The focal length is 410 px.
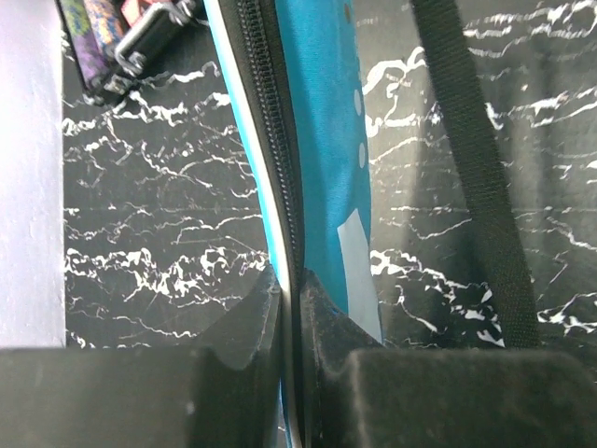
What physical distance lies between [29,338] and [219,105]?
0.475 m

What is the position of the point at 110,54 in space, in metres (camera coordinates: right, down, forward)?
(-0.242, -0.218, 0.518)

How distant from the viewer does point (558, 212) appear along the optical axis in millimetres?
297

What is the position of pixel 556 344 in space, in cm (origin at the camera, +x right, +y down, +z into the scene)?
(19.2, 9.0, 29.8)

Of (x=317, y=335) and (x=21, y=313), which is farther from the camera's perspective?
(x=21, y=313)

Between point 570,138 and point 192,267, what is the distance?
0.402 m

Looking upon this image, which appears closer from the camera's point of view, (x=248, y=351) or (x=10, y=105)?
(x=248, y=351)

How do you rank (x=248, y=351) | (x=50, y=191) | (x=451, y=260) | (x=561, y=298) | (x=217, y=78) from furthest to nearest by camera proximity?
(x=50, y=191) > (x=217, y=78) > (x=451, y=260) > (x=561, y=298) > (x=248, y=351)

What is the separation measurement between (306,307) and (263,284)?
2.3cm

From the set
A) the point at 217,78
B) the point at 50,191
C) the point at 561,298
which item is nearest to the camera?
the point at 561,298

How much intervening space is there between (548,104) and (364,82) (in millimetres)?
151

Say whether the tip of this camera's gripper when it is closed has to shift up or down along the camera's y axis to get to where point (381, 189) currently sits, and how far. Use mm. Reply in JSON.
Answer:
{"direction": "up", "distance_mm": 51}

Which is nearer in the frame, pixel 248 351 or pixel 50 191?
pixel 248 351

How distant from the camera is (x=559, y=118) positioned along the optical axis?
296 mm

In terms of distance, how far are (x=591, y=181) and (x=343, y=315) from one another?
279 millimetres

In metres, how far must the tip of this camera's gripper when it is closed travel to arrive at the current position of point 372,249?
0.234

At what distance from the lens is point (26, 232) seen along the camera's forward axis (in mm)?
612

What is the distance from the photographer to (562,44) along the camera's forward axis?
294 mm

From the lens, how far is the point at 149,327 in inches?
21.26

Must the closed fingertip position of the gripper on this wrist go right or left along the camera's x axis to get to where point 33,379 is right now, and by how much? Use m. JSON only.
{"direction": "left", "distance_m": 0.018}

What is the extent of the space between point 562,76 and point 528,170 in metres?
0.071

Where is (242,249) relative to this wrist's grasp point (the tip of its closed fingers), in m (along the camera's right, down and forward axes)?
(-0.059, 0.010, 0.303)

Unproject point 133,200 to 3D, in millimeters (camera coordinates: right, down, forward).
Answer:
(-225, -32, 552)

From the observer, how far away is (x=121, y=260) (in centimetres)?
56.9

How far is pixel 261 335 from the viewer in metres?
0.084

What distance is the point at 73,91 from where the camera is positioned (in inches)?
24.68

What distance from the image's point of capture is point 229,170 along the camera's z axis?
0.462 m
